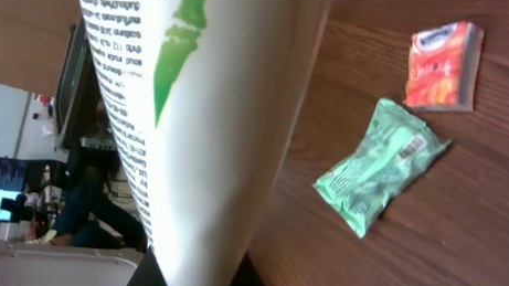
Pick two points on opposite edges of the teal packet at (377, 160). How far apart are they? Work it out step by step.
Physical size: about 12.4 cm
Endpoints: (333, 208), (418, 118)
Size in pixels = sqrt((418 - 333)^2 + (208 - 118)^2) = 124 px
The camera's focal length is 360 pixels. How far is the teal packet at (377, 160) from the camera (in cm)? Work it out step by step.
Depth = focal length * physical size / size in pixels = 360 * 12.4 / 124 = 36.0 cm
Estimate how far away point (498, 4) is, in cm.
31.1
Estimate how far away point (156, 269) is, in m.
0.070
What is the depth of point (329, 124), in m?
0.449
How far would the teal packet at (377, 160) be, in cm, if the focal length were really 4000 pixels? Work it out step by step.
Depth = focal length * physical size / size in pixels = 4000 * 12.4 / 124 = 400.0 cm
